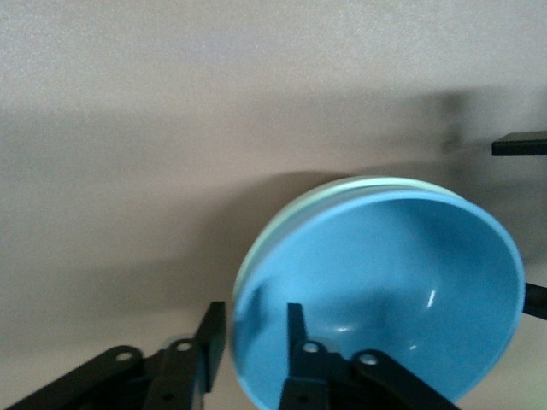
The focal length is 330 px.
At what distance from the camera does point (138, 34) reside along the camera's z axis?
5.98 inches

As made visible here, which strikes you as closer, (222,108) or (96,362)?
(96,362)

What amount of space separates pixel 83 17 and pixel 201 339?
5.84 inches

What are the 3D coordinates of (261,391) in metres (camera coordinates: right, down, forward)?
(-0.006, 0.083, 0.150)

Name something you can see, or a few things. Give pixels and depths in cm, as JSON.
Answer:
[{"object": "blue bowl", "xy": [384, 289], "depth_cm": 19.8}, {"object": "green bowl", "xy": [283, 225], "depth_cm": 14.3}]

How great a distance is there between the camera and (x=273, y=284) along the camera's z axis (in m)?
0.182

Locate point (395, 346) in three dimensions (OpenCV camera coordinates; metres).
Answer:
(0.070, 0.081, 0.192)

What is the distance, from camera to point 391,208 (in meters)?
0.177

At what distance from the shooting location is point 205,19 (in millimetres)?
154

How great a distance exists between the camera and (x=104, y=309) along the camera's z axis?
0.200 meters

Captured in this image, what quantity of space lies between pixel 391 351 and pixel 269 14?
19.3 centimetres

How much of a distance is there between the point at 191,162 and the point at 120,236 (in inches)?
2.32

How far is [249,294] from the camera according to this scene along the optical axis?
0.440 ft

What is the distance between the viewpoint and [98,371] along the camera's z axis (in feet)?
0.334

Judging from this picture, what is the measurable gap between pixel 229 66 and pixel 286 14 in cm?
3.7

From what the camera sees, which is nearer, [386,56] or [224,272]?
[386,56]

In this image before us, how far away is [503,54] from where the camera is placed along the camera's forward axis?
0.589ft

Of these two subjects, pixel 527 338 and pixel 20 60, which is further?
pixel 527 338
